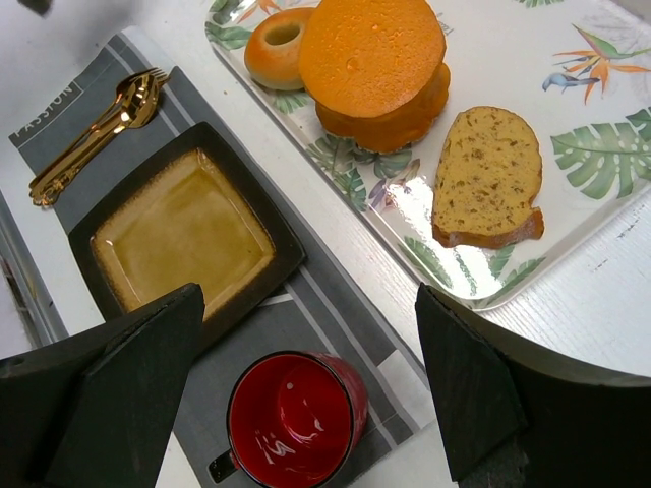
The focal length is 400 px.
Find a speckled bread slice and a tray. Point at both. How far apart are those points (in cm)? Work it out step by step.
Speckled bread slice: at (489, 173), depth ≈ 32.0 cm
Tray: at (566, 63), depth ≈ 34.9 cm
Difference across the image ≈ 13.1 cm
Depth difference = 34.9 - 32.0 = 2.9 cm
Distance = √(difference across the image² + depth difference²) = √(13.1² + 2.9²) = 13.4 cm
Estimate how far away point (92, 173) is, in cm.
45.5
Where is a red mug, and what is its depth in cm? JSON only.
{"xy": [297, 412], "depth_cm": 33.3}
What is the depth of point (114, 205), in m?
0.414
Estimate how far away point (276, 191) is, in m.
0.384
